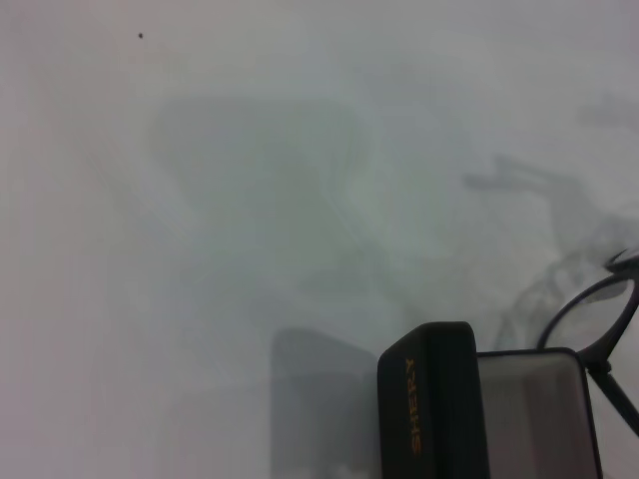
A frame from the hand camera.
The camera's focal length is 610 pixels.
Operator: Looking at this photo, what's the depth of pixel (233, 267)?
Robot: Its depth is about 25.7 centimeters.
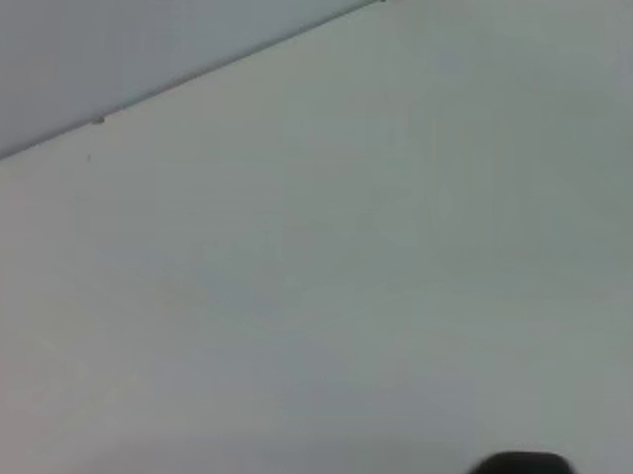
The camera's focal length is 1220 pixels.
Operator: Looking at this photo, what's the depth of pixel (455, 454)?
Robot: Its depth is about 31.5 centimeters.
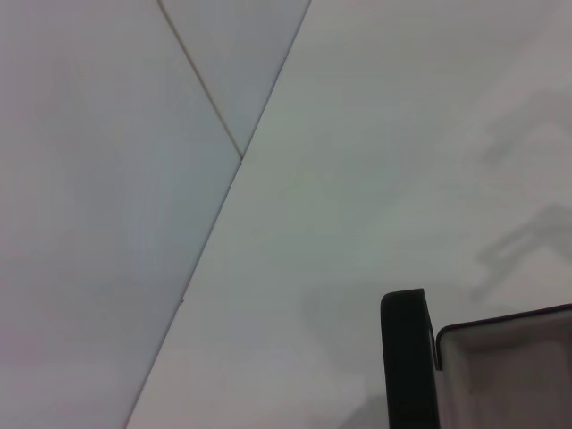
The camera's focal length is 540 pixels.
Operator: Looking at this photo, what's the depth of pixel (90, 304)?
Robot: Its depth is about 30.0 centimeters.
